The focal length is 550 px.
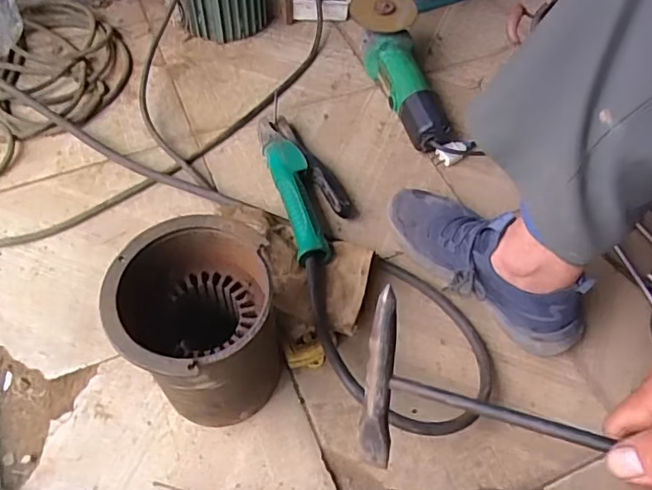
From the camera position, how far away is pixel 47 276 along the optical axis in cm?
67.1

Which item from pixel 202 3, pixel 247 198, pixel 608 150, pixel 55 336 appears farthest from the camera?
pixel 202 3

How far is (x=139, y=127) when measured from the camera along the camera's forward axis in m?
0.82

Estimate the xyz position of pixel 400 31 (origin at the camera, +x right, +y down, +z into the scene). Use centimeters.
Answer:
(11.0, -31.8, 81.5)

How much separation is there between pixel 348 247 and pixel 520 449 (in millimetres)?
288

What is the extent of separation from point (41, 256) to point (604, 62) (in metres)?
0.65

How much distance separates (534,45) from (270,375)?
1.251 feet

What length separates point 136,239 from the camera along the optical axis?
47.1 cm

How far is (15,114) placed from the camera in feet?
2.71

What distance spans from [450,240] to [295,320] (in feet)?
0.65

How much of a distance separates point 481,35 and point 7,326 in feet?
2.78

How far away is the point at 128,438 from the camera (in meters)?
0.56

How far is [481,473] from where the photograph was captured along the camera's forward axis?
55.4cm

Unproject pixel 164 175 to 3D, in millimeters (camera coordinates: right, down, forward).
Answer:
(-217, -93, 736)

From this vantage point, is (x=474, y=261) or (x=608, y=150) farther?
(x=474, y=261)

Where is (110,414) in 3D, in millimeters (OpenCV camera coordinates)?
(-228, 179, 579)

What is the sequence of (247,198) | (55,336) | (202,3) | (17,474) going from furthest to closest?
(202,3) → (247,198) → (55,336) → (17,474)

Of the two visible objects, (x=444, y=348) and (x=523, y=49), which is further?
(x=444, y=348)

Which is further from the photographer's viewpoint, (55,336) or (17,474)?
(55,336)

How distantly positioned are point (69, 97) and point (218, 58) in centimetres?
24.3

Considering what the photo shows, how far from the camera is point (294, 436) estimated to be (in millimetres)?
569

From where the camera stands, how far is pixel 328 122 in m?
0.83

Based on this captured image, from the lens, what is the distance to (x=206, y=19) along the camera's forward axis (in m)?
0.92
